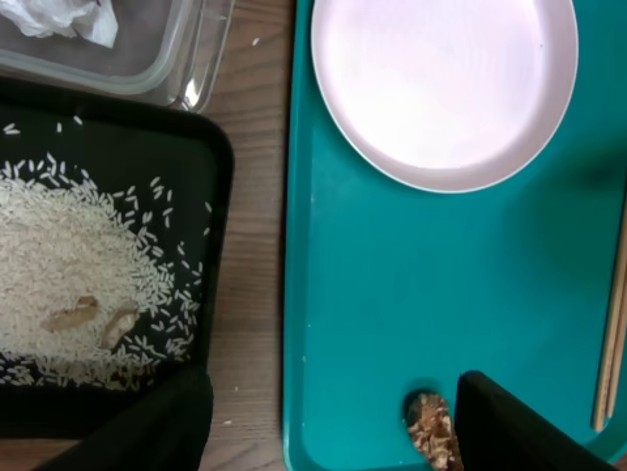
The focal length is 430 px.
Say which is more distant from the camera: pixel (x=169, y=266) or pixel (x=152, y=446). Pixel (x=169, y=266)
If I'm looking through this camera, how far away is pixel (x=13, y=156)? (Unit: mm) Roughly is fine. ~251 millimetres
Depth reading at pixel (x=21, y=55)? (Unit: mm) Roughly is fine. ~247 millimetres
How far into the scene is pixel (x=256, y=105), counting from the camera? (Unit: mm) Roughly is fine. ~274 millimetres
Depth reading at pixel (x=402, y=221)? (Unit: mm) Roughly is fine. ~298 millimetres
